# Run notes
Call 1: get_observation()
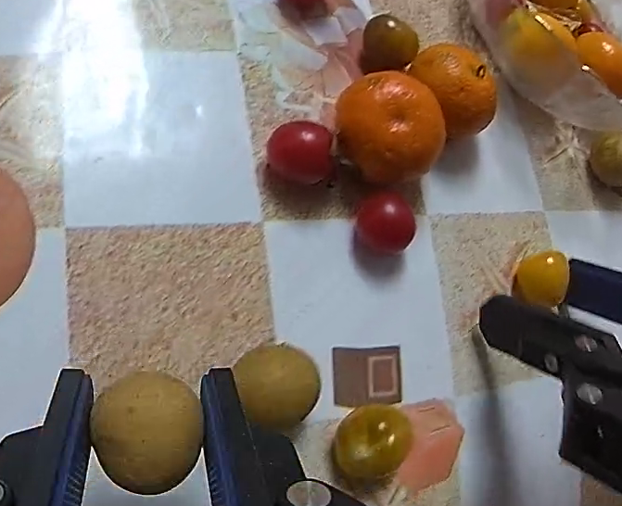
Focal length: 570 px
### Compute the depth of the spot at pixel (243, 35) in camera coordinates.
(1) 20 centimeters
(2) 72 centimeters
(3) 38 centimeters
(1)

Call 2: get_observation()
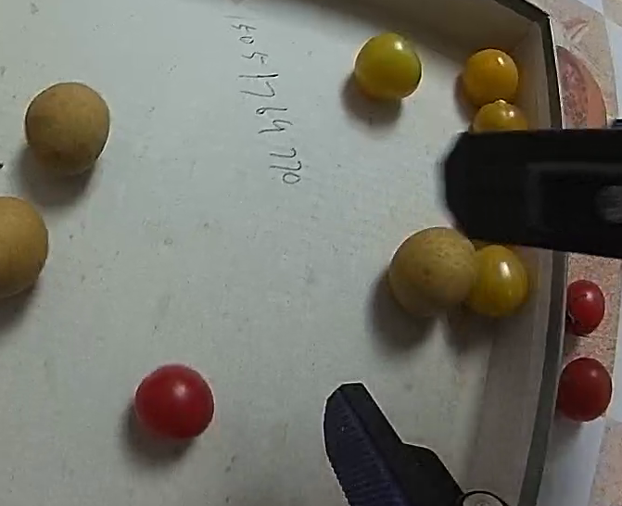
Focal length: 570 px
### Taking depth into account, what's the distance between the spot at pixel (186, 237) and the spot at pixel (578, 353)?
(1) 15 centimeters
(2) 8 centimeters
(1)

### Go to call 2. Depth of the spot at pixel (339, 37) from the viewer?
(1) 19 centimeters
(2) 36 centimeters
(1)

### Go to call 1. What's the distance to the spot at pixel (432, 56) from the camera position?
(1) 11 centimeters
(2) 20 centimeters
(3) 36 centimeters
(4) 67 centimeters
(2)

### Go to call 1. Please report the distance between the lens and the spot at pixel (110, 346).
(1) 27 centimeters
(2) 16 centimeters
(2)

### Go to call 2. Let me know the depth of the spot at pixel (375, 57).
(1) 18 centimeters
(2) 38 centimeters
(1)

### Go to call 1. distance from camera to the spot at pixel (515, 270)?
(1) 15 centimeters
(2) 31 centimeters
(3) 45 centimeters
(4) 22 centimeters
(4)

